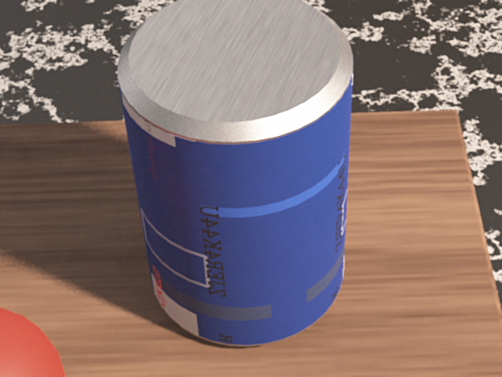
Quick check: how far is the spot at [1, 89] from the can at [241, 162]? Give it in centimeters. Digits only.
119.4
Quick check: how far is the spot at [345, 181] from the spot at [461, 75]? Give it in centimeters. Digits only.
112.2
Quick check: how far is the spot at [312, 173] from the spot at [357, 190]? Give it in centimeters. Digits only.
11.3
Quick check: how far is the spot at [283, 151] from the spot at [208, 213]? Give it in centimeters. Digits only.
3.4
